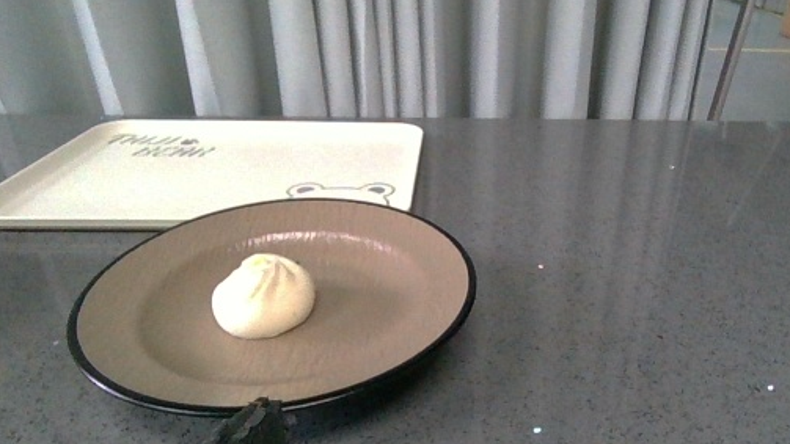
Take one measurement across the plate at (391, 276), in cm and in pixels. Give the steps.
Real span: about 22.0 cm
Edge pixels: (70, 319), (475, 291)
Span in pixels = sqrt((475 - 70)^2 + (319 - 291)^2) = 406 px
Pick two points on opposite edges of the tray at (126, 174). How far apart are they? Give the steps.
Real span: about 38.2 cm
Edge pixels: (18, 174), (415, 174)
Span in pixels = 415 - 18 = 397 px
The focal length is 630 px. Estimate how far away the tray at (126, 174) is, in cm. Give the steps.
Distance = focal length * real span / span in pixels = 630 * 38.2 / 397 = 60.6 cm
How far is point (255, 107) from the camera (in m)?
0.829
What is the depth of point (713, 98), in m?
1.020
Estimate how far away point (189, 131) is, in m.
0.742
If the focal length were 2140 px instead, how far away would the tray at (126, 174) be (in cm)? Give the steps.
Distance = focal length * real span / span in pixels = 2140 * 38.2 / 397 = 205.9 cm
